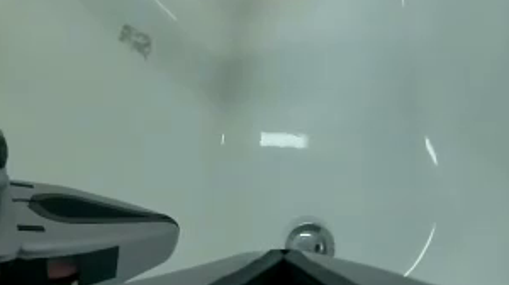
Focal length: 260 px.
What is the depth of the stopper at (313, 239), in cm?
34.7
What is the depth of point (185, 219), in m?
0.37
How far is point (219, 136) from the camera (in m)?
0.45
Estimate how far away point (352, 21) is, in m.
0.47
